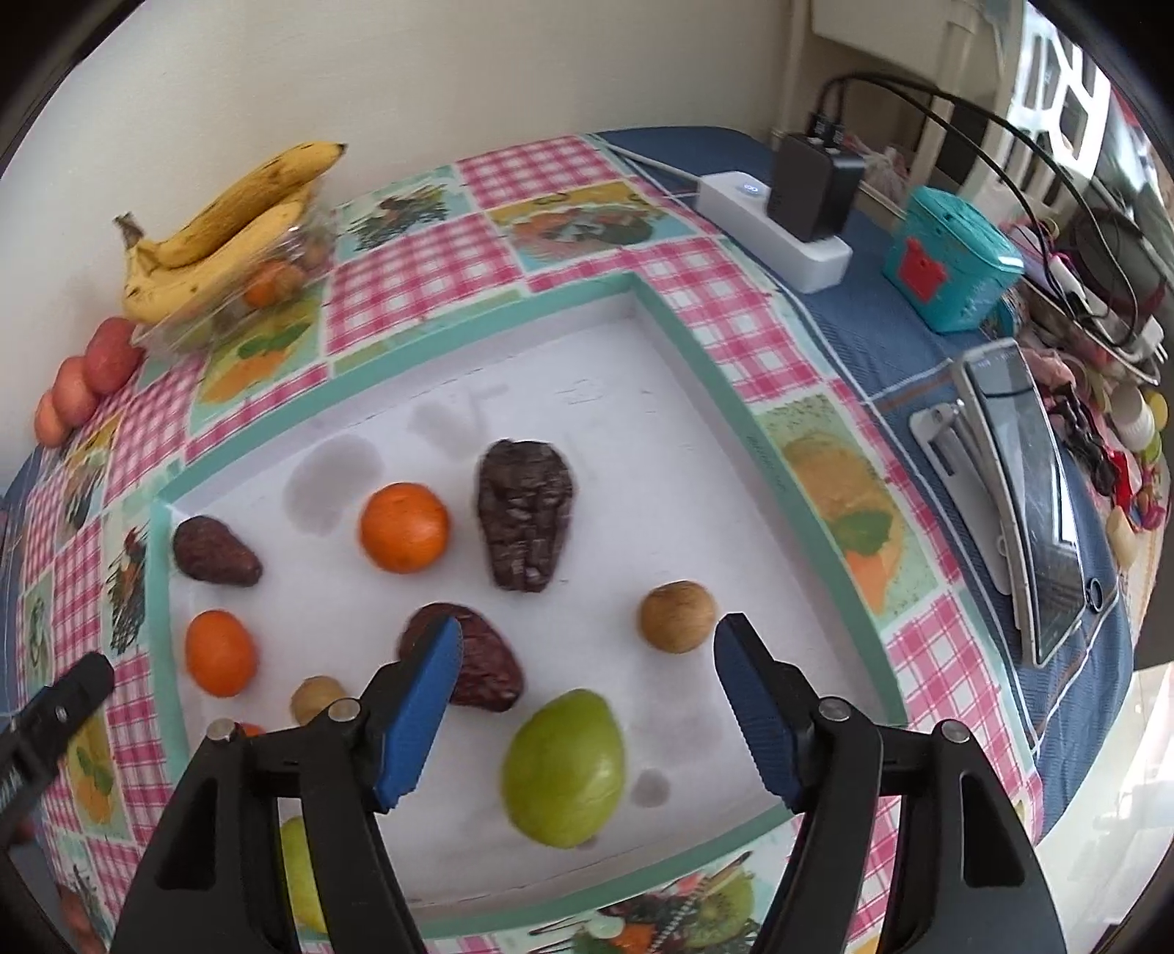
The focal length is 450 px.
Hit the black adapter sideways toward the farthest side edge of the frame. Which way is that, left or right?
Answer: left
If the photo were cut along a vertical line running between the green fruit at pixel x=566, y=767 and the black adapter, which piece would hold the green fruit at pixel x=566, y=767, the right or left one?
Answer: left
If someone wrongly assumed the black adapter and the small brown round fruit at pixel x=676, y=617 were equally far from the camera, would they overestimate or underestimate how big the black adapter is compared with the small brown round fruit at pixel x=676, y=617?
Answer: underestimate
